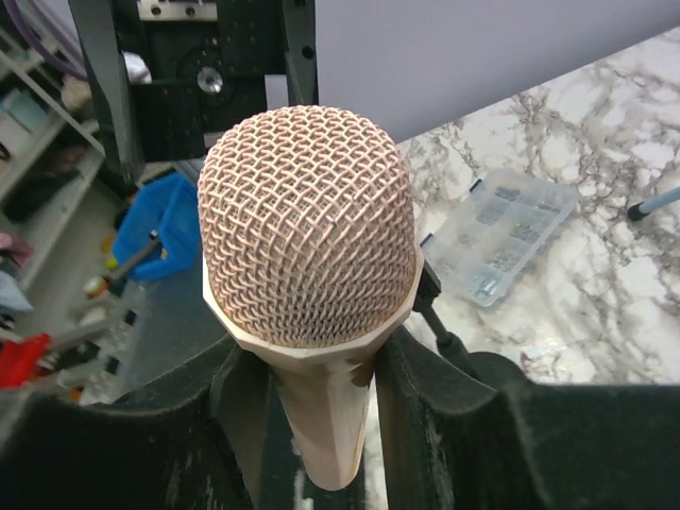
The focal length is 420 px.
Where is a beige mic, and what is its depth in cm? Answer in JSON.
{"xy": [312, 259], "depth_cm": 6.8}
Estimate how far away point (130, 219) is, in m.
0.991
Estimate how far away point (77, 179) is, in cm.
252.6
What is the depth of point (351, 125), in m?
0.076
